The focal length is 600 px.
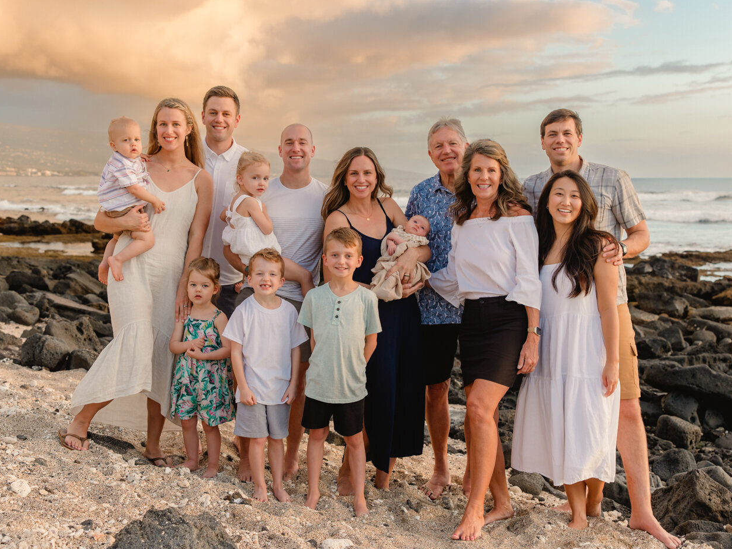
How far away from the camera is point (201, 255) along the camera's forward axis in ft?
15.1

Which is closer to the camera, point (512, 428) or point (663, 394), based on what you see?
point (512, 428)

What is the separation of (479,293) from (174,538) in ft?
7.48

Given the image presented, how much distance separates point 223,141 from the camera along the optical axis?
5003mm

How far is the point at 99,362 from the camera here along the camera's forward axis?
414 centimetres

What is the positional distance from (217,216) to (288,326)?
136cm

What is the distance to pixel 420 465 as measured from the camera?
17.9ft

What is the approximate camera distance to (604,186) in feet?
13.8

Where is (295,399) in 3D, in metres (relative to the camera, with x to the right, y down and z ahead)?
(-0.52, 0.93, 4.49)

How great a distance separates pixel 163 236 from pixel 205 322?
689mm

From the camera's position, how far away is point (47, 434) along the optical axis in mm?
4288

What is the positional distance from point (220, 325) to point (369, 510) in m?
1.63

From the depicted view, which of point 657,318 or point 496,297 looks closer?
point 496,297

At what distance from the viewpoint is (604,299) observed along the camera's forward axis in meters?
3.84

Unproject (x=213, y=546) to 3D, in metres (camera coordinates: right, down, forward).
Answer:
(-0.77, 1.36, 3.02)

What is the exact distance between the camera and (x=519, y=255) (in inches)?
152

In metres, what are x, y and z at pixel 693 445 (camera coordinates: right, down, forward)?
(3.70, 1.93, 6.86)

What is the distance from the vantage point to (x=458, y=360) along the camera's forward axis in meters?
9.94

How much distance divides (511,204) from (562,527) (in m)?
2.17

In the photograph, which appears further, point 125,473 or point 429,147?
point 429,147

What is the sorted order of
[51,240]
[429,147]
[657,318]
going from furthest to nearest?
[51,240], [657,318], [429,147]

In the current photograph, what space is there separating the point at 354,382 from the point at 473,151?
68.2 inches

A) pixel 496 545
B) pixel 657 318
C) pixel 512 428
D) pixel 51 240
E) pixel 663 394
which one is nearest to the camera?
pixel 496 545
